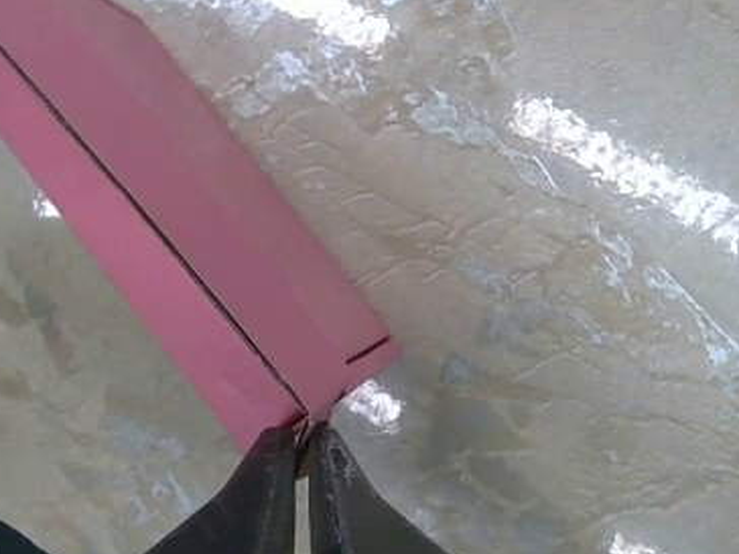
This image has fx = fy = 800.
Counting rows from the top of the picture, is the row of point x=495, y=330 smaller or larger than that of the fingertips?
Smaller.

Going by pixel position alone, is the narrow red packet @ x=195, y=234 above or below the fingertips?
Above.

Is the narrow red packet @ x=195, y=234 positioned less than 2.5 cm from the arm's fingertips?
Nope.

